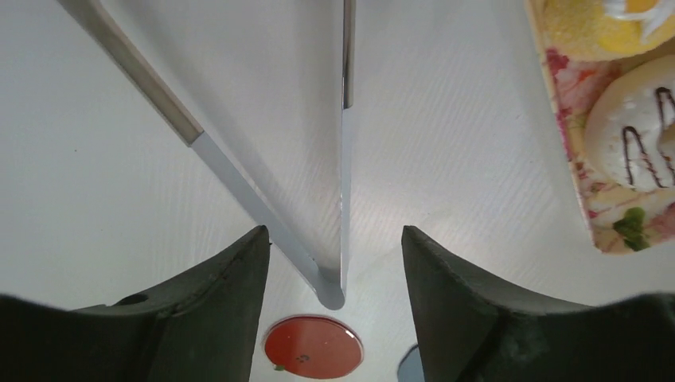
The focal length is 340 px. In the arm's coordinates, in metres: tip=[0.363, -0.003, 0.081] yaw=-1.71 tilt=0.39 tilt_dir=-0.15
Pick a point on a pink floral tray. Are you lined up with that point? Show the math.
Pink floral tray: at (629, 215)
Going straight down, the gripper lands at: (336, 167)
Gap right in the image ≈ 0.195 m
Gap up in the image ≈ -0.034 m
Image right, in the arm's axes = (cos(yaw), sin(yaw)) = (cos(-1.71), sin(-1.71)) = (-0.139, -0.990)
Image up, in the arm's axes = (-sin(yaw), cos(yaw)) = (0.990, -0.139)
Move = gap right × image right + gap up × image up = 0.195 × (-0.139, -0.990) + (-0.034) × (0.990, -0.139) = (-0.061, -0.188) m
Goal = tip + move = (0.363, -0.003) + (-0.061, -0.188) = (0.302, -0.191) m
Length of the move = √((-0.061)² + (-0.188)²) = 0.198 m
Lined up (within 0.02 m)? 0.198 ≥ 0.02, so no
